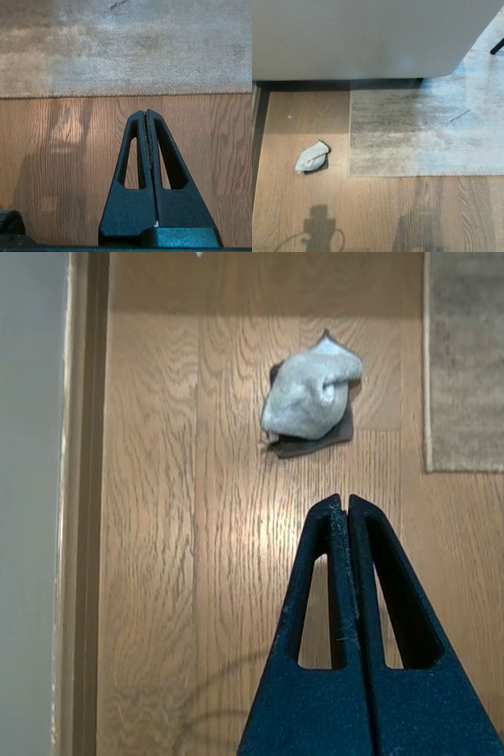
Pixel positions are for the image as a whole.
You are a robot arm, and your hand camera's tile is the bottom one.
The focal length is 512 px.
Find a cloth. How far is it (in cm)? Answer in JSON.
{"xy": [310, 395], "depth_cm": 52.9}
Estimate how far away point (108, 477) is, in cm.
62.6
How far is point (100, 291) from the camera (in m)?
0.614
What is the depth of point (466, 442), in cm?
61.6
